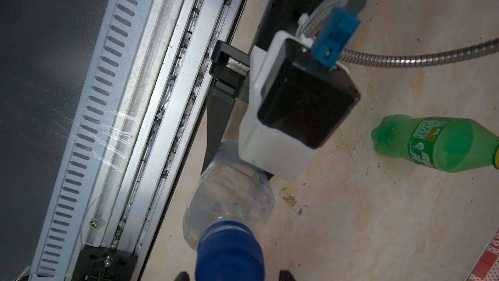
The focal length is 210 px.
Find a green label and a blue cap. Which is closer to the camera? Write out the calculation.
Green label: pixel (426, 133), depth ≈ 26.4 cm
Blue cap: pixel (229, 270), depth ≈ 9.0 cm
Comparison: 9.0 < 26.4
Closer: blue cap
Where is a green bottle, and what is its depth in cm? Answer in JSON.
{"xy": [447, 144], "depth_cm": 24.6}
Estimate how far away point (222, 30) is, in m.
0.262
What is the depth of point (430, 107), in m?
0.361
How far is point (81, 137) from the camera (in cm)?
25.6
